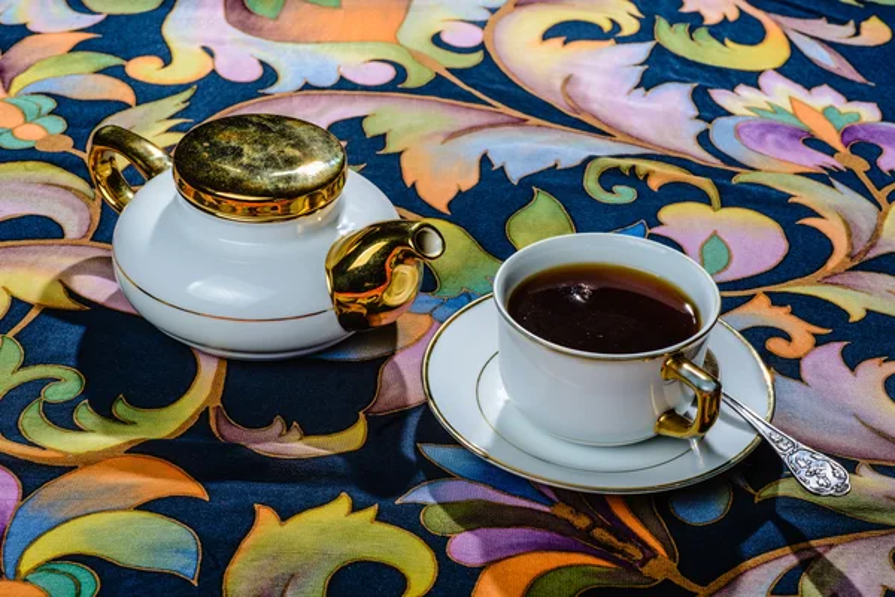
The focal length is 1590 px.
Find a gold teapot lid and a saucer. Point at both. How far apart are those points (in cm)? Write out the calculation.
Gold teapot lid: at (260, 167), depth ≈ 69.5 cm
Saucer: at (578, 463), depth ≈ 66.6 cm
Offset across the image ≈ 18.6 cm
Depth offset = 69.5 − 66.6 = 2.9 cm
Straight-line distance = √(offset across the image² + depth offset²) = √(18.6² + 2.9²) = 18.8 cm
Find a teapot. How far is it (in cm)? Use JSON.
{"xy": [255, 236], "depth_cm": 70.4}
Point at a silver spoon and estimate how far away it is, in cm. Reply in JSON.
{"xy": [798, 455], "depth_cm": 65.6}
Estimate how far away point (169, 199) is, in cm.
73.2
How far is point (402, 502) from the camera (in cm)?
66.8
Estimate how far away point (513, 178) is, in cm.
88.6
